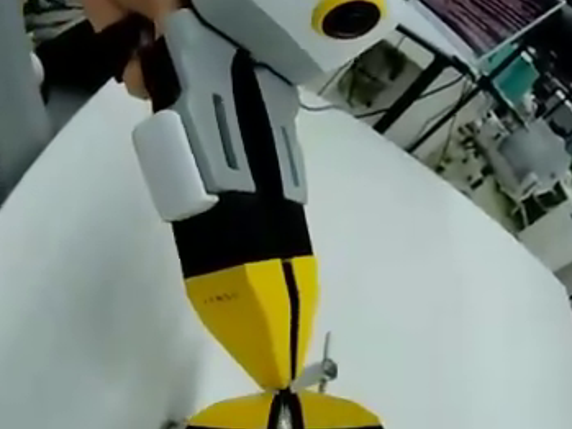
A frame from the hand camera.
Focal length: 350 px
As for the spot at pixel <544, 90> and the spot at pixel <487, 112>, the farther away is the spot at pixel <544, 90>.
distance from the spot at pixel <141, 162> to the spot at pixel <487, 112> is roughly 288 centimetres
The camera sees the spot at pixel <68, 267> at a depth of 19 centimetres.
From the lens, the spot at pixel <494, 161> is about 222 centimetres away.
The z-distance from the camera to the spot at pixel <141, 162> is 10 centimetres.
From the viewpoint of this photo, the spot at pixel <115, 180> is 25 centimetres away.
